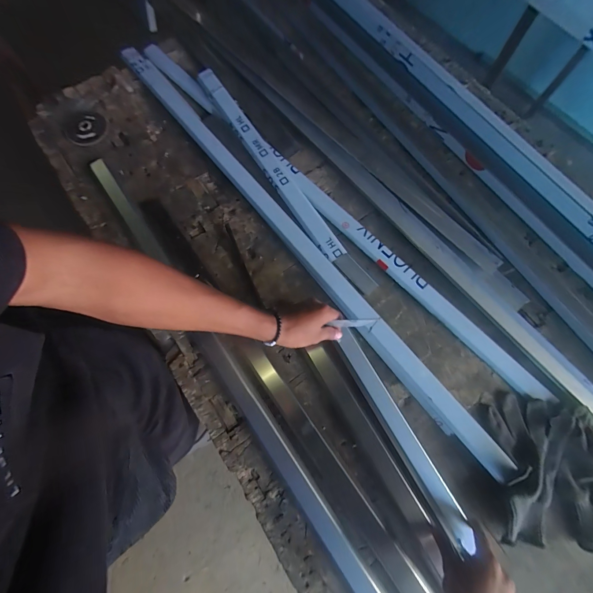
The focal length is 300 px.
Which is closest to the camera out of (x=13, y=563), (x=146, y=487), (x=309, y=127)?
(x=13, y=563)

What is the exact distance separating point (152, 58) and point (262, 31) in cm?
29.4

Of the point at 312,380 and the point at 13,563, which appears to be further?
the point at 312,380

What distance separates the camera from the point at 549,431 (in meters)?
0.500

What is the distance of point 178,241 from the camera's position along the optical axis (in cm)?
61.8

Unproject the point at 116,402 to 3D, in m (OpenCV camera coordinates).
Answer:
(-0.234, 0.138, 0.390)

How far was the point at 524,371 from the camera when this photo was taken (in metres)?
0.526

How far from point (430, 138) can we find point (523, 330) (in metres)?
0.446

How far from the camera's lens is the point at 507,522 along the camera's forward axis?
0.452 meters

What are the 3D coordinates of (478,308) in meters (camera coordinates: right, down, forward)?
(0.341, 0.022, 0.564)

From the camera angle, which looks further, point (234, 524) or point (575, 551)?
point (234, 524)

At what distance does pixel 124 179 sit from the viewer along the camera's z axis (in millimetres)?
680

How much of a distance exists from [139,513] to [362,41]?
3.394ft

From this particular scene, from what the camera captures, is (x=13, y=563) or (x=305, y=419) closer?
(x=13, y=563)

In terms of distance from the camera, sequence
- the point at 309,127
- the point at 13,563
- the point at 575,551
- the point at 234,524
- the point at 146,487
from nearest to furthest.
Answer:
the point at 13,563 < the point at 146,487 < the point at 575,551 < the point at 309,127 < the point at 234,524

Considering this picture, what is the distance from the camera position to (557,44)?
1245 millimetres

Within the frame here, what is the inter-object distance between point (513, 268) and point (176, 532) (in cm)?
143.5

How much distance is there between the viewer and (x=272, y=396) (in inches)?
21.15

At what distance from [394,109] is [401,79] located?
7.1cm

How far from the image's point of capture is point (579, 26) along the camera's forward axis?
0.703m

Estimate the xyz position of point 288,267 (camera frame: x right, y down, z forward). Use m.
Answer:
(-0.016, -0.058, 0.604)

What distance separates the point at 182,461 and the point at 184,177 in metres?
1.103

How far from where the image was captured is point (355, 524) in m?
0.478
